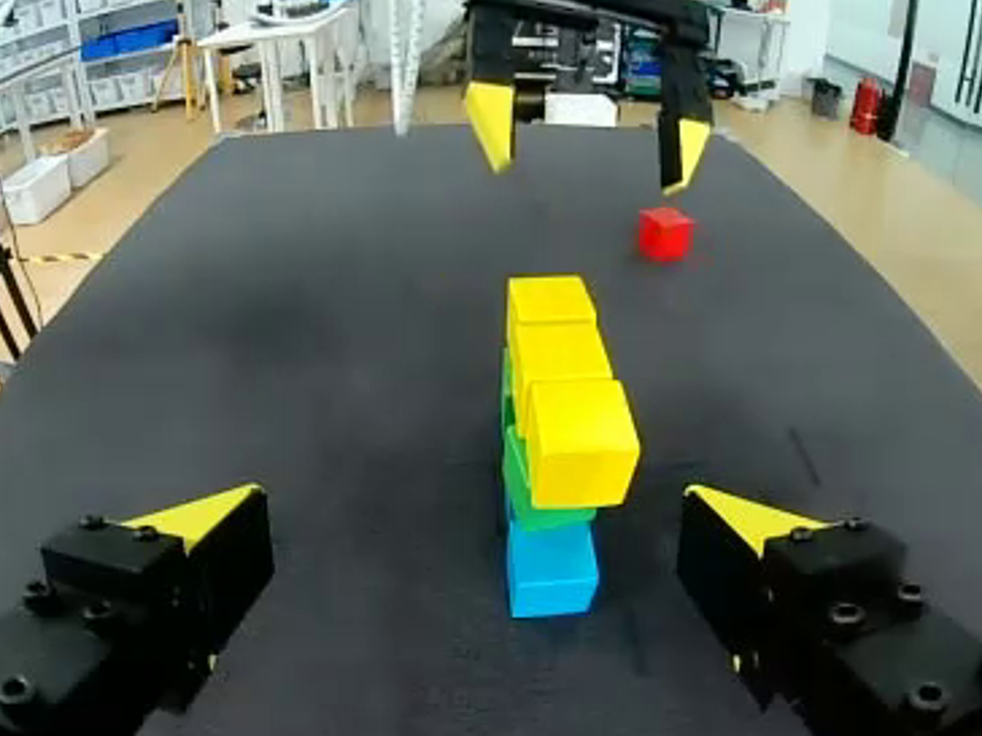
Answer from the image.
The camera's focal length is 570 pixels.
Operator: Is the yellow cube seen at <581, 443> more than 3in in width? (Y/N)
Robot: N
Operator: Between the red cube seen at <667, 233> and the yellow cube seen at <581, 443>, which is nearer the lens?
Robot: The yellow cube is in front.
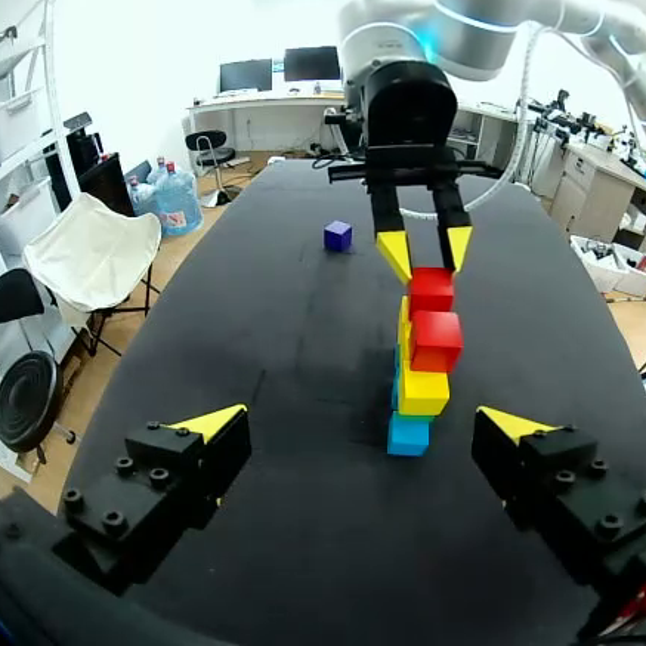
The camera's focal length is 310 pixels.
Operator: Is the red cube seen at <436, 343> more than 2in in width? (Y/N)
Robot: N
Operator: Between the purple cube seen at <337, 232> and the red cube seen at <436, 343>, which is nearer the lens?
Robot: The red cube is in front.
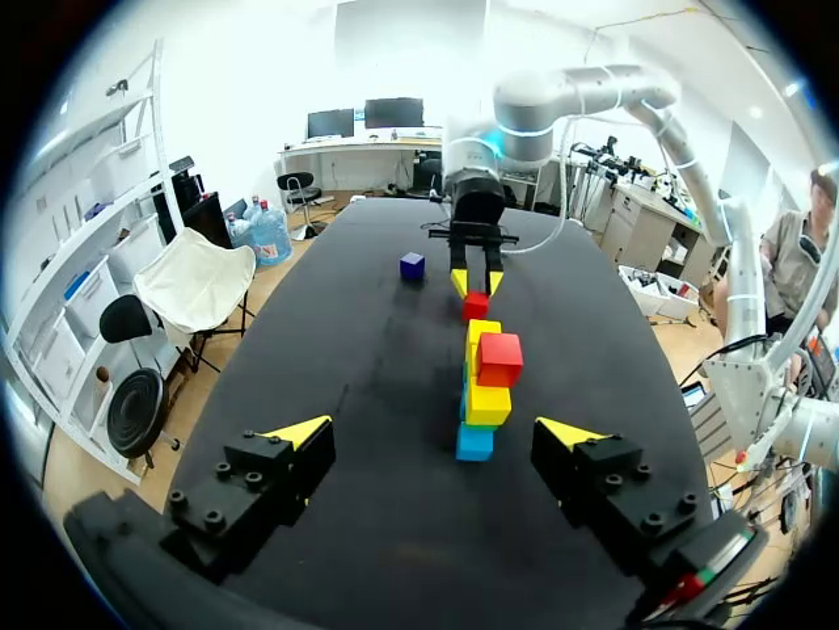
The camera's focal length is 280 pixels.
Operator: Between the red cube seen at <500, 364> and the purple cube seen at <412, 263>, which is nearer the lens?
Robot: The red cube is in front.
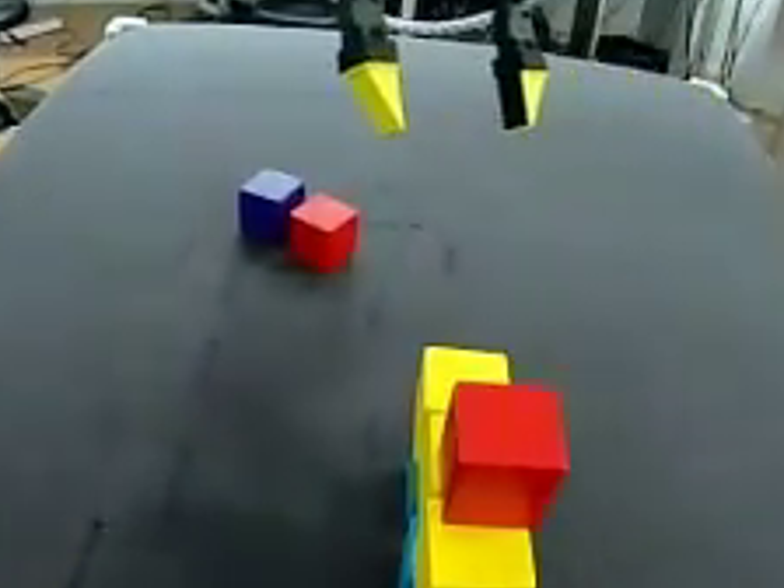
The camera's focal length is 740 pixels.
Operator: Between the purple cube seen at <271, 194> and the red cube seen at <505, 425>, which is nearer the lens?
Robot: The red cube is in front.
